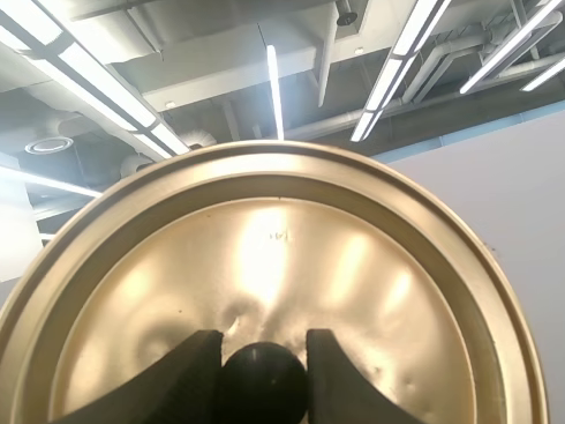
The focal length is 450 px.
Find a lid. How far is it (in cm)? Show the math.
Pixel: (251, 240)
Edges: (20, 282), (530, 339)
Size in pixels = sqrt((530 - 20)^2 + (339 - 282)^2) = 513 px
True size: about 15.3 cm
Depth = focal length * true size / size in pixels = 450 * 15.3 / 513 = 13.4 cm
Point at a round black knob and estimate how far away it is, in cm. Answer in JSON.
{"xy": [262, 393], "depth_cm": 11.6}
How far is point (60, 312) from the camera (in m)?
0.134
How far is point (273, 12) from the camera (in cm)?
238.1
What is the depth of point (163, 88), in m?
3.758
